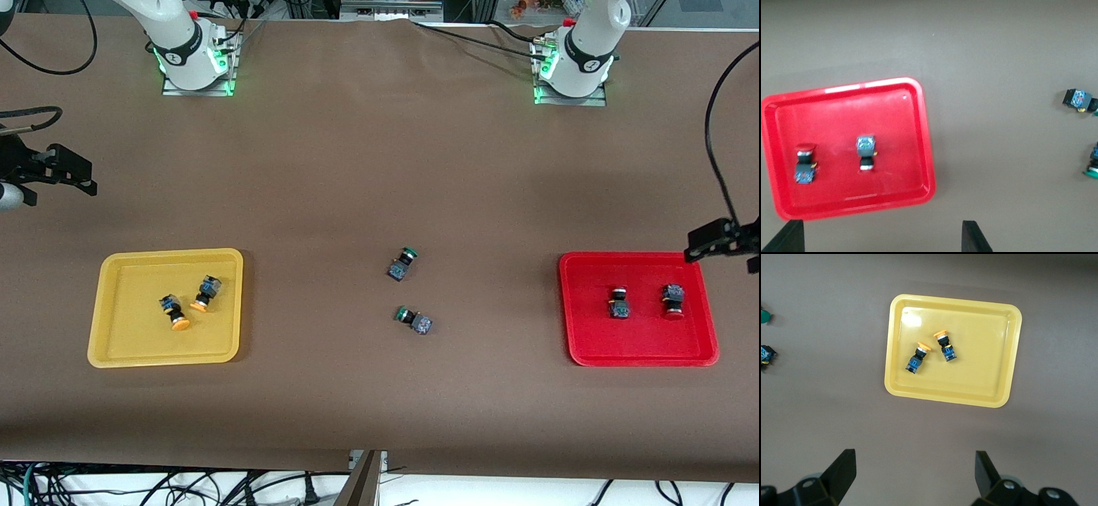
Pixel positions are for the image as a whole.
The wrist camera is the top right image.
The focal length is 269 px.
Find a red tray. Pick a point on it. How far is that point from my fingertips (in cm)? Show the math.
Where the fingertips would meet: pixel (884, 226), depth ≈ 16.4 cm
Red tray: pixel (898, 136), depth ≈ 56.9 cm
Forward = object depth - fingertip depth = 56.9 - 16.4 = 40.5 cm
Right of the fingertips ≈ 0.7 cm
Down from the fingertips ≈ -3.9 cm
Total distance = √(forward² + right² + down²) = √(40.5² + 0.7² + (-3.9)²) = 40.7 cm
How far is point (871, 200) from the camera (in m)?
0.565
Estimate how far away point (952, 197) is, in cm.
58.3
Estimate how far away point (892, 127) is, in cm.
56.7
